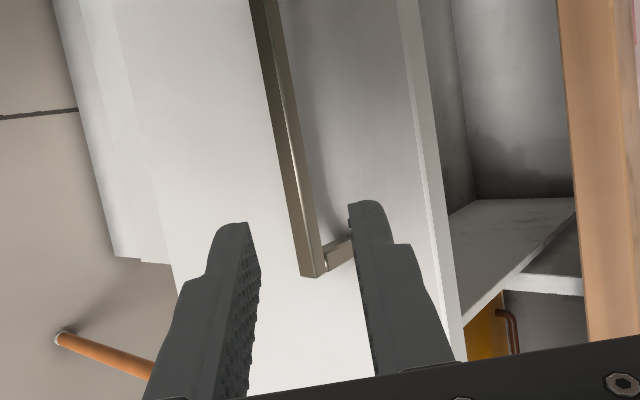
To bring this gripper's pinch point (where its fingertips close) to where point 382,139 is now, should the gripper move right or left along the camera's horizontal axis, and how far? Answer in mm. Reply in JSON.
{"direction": "right", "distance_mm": 32}

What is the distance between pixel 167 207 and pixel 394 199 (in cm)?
17.2

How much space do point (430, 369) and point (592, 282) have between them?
0.326 metres

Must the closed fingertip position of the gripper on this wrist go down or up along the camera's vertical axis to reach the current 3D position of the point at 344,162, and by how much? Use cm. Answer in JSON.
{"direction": "up", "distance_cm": 2.9}

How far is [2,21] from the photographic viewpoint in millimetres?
743

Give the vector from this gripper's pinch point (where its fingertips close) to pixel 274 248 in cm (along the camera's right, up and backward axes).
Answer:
(-1.9, -1.4, -11.4)

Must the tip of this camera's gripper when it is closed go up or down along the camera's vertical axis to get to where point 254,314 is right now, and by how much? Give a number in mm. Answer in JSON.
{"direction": "down", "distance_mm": 19}

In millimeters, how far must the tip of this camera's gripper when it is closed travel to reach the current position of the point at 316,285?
105

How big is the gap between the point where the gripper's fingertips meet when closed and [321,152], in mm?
85

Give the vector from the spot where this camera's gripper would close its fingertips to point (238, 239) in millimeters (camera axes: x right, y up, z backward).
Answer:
(-18, 1, 14)

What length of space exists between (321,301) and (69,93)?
708mm

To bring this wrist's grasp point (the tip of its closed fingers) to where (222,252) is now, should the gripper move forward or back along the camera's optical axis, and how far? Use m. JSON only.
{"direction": "back", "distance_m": 0.021}

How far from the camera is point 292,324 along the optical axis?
28.4 cm

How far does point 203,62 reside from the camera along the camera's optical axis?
279mm

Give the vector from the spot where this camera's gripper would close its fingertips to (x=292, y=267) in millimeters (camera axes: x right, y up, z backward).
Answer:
(-9, -23, -109)

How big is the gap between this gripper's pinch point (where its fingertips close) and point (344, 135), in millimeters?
80

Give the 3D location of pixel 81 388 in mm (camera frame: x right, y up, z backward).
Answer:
(-374, -296, -814)

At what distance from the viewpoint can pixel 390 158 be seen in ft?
0.717

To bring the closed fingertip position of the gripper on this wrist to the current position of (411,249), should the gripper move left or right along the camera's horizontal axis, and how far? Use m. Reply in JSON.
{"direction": "right", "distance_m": 0.028}

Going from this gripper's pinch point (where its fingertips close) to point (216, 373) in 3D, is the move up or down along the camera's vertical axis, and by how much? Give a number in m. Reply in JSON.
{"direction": "down", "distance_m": 0.022}
